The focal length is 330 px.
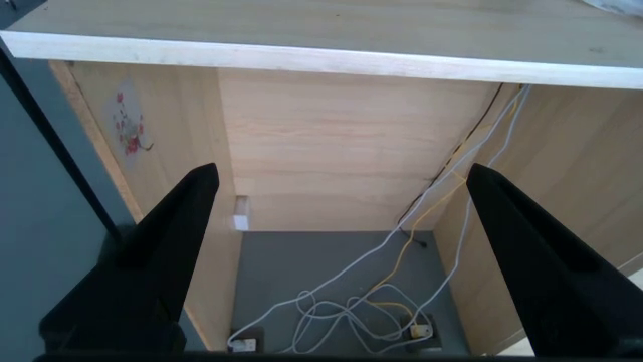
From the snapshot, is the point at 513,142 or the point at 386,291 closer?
the point at 513,142

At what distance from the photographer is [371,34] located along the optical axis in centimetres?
24.5

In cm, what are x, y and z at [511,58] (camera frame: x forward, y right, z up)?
(23.4, 13.2, 9.0)

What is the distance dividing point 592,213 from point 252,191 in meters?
0.852

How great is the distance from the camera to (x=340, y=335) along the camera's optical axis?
1.041 m

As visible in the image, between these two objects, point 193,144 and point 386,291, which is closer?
point 193,144

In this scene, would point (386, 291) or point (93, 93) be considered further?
point (386, 291)

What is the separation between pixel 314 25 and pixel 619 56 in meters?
0.234

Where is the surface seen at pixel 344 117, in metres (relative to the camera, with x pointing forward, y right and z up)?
(0.881, 0.057, 0.183)

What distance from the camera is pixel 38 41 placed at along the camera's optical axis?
0.684 ft

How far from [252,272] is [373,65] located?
3.334 feet

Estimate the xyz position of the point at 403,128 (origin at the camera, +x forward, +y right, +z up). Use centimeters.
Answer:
(92.2, 22.2, 16.2)

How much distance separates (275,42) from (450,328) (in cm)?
111.8

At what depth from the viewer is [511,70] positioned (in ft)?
0.767

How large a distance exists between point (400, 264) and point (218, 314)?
645 mm

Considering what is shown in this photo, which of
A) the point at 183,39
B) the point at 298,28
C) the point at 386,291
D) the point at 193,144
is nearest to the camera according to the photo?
the point at 183,39

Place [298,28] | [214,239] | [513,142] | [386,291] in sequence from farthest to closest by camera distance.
[386,291]
[513,142]
[214,239]
[298,28]

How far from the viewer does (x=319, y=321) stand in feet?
3.475

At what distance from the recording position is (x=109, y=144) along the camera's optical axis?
1.030ft

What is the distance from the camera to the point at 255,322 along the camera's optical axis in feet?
3.388

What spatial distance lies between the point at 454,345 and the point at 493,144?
0.632m

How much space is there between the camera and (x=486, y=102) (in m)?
0.877

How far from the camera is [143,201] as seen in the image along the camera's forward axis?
15.30 inches
